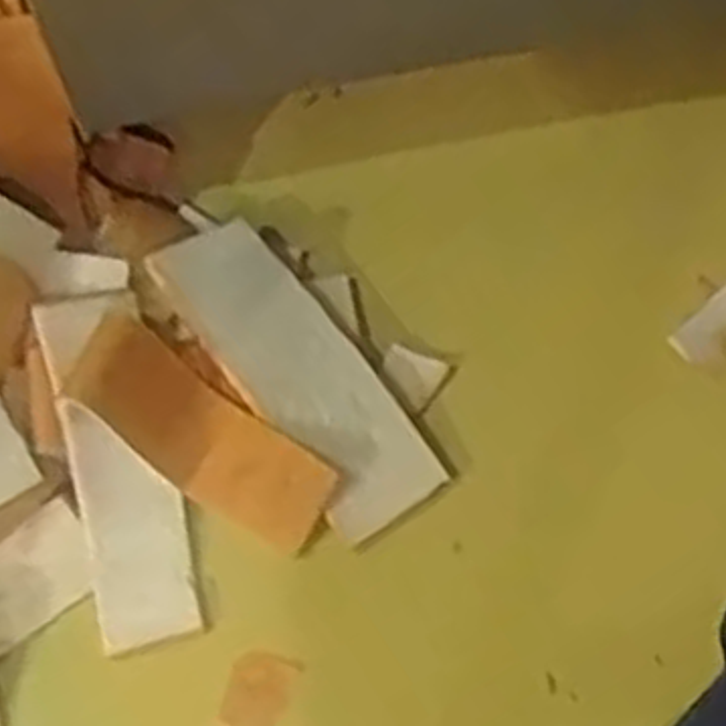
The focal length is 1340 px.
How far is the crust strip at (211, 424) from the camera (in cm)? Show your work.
Opposite edges: (84, 346), (318, 529)
Physical span ~ 28.1 cm
Span in the image = sqrt((318 - 84)**2 + (529 - 346)**2) = 297 px
Depth = focal length * physical span / span in the image = 1340 * 28.1 / 297 = 126.8 cm
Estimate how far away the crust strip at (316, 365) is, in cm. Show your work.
Opposite edges: (191, 233), (404, 519)
Physical span ~ 35.0 cm
Span in the image = sqrt((404 - 191)**2 + (519 - 233)**2) = 357 px
Depth = focal length * physical span / span in the image = 1340 * 35.0 / 357 = 131.4 cm
